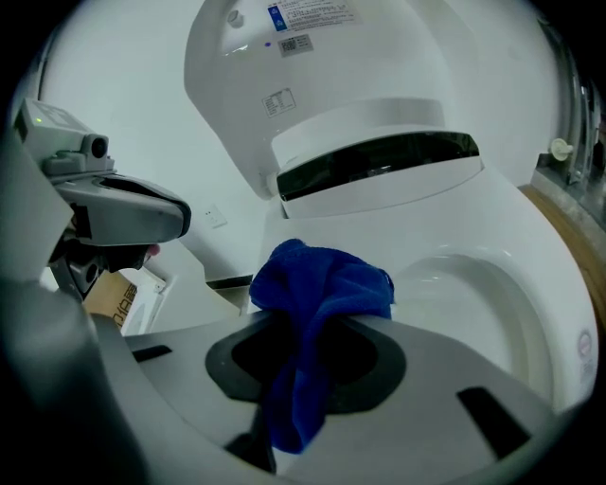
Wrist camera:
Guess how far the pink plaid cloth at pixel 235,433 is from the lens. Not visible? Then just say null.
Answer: null
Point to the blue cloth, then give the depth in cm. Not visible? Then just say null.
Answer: 326,283, 10.1 cm
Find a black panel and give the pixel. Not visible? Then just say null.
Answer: 379,160
